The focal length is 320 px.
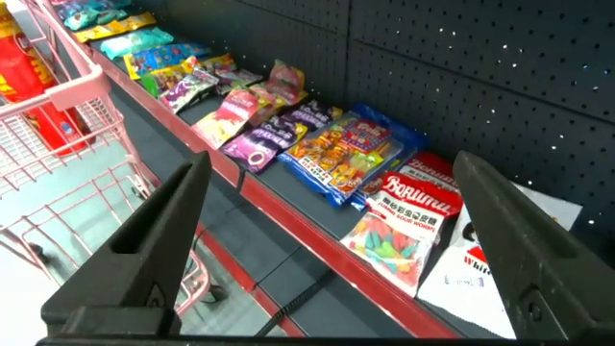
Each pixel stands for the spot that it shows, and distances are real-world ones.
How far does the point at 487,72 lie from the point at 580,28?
11.4cm

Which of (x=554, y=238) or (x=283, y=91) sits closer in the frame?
(x=554, y=238)

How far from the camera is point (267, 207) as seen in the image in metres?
0.563

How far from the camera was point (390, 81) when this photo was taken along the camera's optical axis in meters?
0.608

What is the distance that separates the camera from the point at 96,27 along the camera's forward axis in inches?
43.96

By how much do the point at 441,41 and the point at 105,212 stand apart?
117.5 cm

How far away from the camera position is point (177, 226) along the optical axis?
0.313 ft

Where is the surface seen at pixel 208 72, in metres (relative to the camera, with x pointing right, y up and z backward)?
(-0.275, 0.281, -0.871)

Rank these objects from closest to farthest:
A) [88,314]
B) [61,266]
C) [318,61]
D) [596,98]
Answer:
1. [88,314]
2. [596,98]
3. [318,61]
4. [61,266]

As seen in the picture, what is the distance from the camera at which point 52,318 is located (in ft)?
0.210

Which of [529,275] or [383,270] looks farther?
[383,270]

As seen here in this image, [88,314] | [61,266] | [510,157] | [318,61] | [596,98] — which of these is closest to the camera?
[88,314]

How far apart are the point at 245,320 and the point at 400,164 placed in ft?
2.054

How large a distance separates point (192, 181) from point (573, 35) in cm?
49.2

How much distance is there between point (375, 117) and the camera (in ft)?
2.103

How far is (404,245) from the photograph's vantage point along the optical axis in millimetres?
440

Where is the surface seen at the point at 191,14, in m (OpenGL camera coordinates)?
(-0.373, 0.513, -1.011)

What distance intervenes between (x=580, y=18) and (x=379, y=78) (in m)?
0.307

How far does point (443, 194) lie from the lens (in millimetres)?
483

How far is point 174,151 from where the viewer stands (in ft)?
4.162

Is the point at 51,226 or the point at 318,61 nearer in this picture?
the point at 318,61

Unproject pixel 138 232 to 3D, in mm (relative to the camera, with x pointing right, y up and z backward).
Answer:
(-46, -16, -86)

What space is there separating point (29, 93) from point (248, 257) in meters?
0.636
